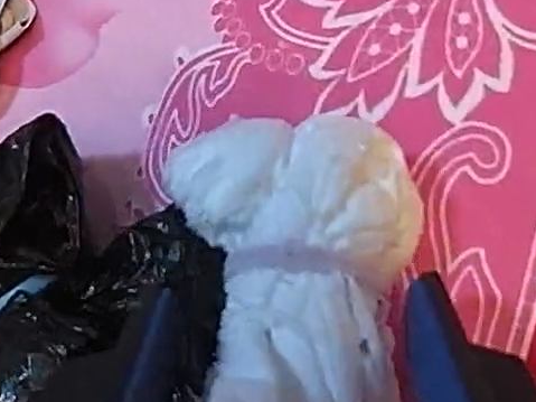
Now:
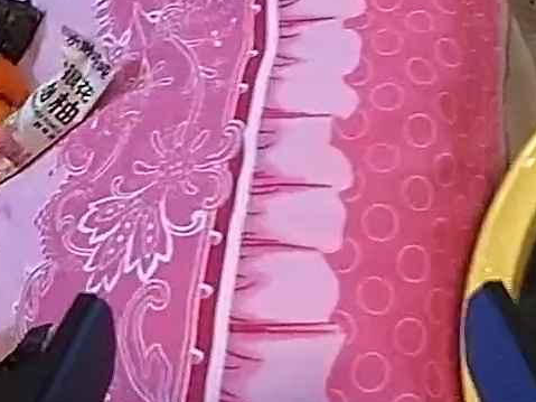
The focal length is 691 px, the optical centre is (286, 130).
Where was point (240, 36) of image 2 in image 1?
out of view
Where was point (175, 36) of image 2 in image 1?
out of view
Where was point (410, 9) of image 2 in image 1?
out of view
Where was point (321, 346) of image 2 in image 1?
out of view
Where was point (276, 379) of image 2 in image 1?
out of view
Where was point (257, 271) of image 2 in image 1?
out of view
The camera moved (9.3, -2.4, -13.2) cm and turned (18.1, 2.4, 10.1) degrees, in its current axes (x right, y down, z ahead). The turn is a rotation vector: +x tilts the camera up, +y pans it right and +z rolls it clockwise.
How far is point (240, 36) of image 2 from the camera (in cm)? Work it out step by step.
Same point in image 1: out of view, so can't triangulate
Estimated depth ~ 34.3 cm
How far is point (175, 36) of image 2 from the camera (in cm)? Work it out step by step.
Same point in image 1: out of view, so can't triangulate
Estimated depth ~ 36.2 cm
